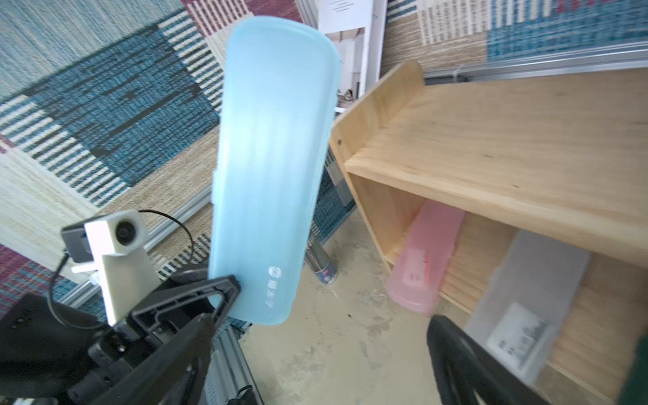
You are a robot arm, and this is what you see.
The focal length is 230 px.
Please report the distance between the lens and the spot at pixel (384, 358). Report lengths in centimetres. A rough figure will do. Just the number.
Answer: 52
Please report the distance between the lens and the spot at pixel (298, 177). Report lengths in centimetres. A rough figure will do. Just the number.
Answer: 17
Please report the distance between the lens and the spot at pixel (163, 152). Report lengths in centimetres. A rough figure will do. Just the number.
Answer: 54
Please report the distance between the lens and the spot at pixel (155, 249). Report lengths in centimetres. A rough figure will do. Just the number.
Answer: 58
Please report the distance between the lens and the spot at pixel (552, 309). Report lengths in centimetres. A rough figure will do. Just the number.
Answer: 28
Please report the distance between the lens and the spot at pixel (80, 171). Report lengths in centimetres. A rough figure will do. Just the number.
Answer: 46
